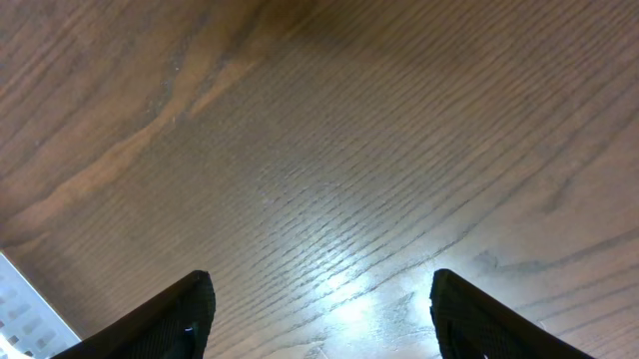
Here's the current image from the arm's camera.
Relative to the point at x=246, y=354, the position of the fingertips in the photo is higher.
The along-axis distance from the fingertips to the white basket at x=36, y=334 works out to 4.0 inches.
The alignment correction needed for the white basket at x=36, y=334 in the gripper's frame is 8.6 inches left and 5.6 inches down.
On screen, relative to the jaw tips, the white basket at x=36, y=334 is lower.
